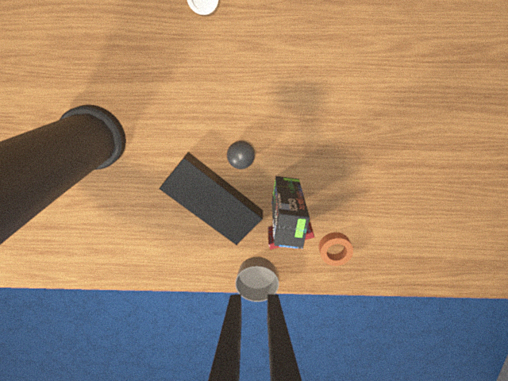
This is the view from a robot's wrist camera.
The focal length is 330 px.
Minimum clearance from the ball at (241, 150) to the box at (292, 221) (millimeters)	43
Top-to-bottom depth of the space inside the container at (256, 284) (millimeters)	27
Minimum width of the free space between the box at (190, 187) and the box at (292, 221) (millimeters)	19
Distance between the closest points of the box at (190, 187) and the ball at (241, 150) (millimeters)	32
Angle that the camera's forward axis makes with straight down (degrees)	23
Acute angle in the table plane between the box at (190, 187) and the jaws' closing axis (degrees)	41
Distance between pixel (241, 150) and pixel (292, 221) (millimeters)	123
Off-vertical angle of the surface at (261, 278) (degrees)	90
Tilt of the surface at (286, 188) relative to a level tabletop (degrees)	90
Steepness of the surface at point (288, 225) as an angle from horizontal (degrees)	0
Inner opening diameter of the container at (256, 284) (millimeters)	68
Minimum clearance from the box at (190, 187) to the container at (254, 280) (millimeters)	43
